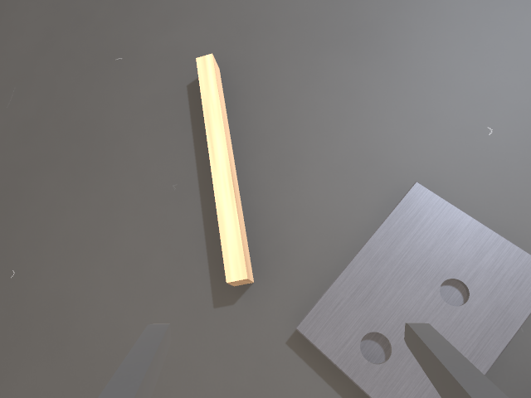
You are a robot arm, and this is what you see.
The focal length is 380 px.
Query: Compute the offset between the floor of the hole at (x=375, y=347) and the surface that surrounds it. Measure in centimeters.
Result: 0.4
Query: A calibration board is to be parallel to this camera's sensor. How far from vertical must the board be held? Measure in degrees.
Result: 68
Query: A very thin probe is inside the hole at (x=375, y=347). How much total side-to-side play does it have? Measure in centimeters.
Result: 1.2
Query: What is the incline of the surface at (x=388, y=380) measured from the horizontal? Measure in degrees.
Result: 0
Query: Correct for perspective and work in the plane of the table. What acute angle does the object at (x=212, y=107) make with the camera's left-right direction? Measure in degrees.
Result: 80
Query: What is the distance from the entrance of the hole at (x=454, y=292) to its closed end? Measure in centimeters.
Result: 0.3
